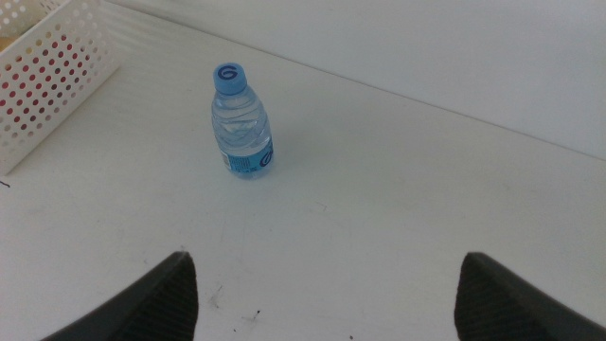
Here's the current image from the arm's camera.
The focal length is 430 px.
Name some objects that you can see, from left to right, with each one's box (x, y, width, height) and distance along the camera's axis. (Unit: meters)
- white perforated basket: [0, 0, 119, 175]; 0.561 m
- blue plastic water bottle: [212, 63, 62, 115]; 0.460 m

